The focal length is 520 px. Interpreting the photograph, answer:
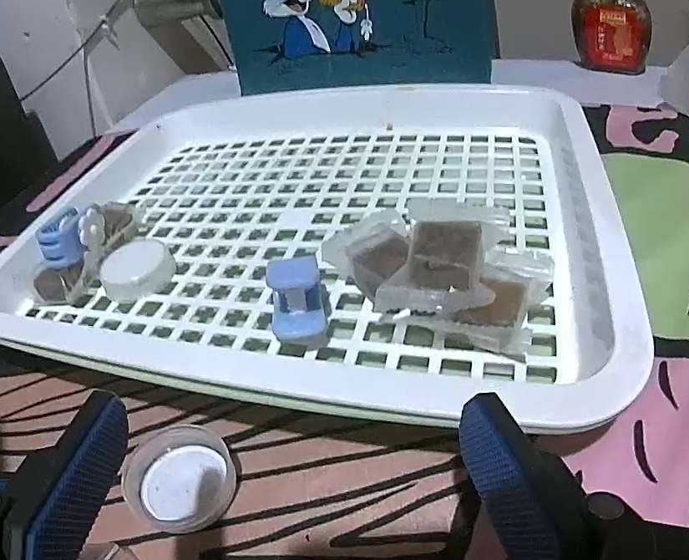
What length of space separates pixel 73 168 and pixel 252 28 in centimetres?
22.4

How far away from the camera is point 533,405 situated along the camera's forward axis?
0.442 feet

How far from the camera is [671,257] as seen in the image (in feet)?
0.713

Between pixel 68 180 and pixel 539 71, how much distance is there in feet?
1.496

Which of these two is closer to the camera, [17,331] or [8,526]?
[8,526]

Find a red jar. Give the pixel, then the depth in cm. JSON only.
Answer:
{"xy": [611, 18], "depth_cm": 38.7}

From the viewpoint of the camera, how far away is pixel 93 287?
25.3cm

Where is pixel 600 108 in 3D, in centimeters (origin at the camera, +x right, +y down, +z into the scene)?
(19.7, -12.6, 34.0)

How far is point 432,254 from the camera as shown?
173 mm

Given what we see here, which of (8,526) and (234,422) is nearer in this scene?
(8,526)

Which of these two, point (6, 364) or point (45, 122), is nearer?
point (6, 364)

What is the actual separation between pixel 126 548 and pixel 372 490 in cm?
8.8

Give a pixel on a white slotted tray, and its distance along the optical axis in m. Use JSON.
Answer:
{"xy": [614, 286], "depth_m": 0.164}

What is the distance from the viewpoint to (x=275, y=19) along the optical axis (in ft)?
1.491

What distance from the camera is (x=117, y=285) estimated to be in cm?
23.3

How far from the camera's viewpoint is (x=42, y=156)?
0.553 metres

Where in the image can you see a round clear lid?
(179,486)

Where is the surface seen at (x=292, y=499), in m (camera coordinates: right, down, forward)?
(-0.016, 0.074, 0.161)

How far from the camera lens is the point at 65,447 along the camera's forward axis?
8.4cm
